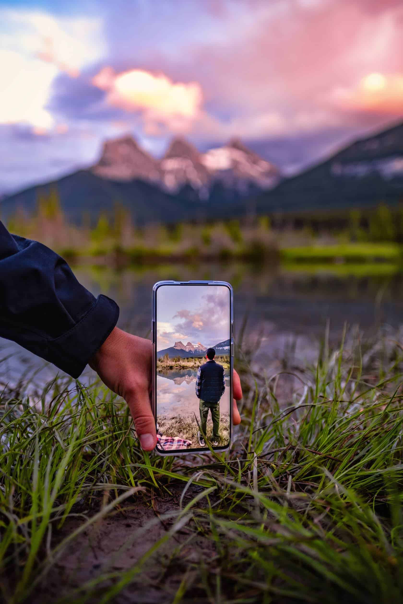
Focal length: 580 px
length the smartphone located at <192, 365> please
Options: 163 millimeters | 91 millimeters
163 millimeters
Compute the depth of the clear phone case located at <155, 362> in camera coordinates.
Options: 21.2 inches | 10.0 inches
21.2 inches
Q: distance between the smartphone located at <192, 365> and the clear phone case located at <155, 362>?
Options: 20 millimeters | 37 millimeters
37 millimeters
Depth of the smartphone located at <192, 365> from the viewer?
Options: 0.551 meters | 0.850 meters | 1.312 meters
0.551 meters
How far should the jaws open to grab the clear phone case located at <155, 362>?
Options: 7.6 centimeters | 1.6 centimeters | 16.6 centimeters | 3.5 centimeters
7.6 centimeters
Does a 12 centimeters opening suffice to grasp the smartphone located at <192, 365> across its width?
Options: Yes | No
Yes
